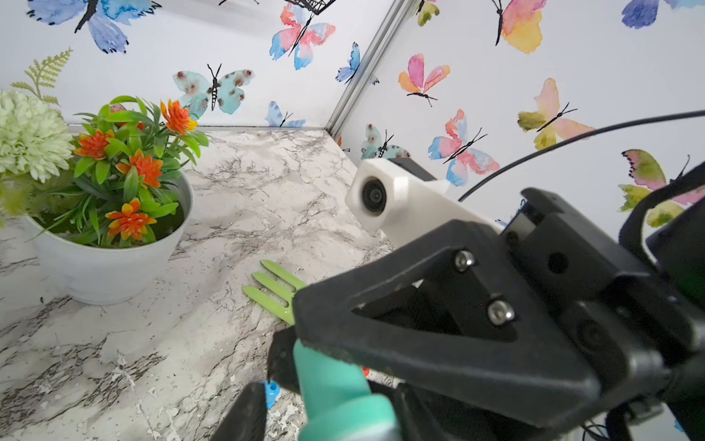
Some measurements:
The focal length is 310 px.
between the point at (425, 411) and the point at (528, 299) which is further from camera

the point at (528, 299)

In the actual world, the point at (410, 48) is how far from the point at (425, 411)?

approximately 77.1 centimetres

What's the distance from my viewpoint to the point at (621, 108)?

approximately 55.1 centimetres

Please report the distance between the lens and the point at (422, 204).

approximately 15.4 centimetres

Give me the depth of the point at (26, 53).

approximately 32.9 centimetres

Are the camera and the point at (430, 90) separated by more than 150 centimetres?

nope

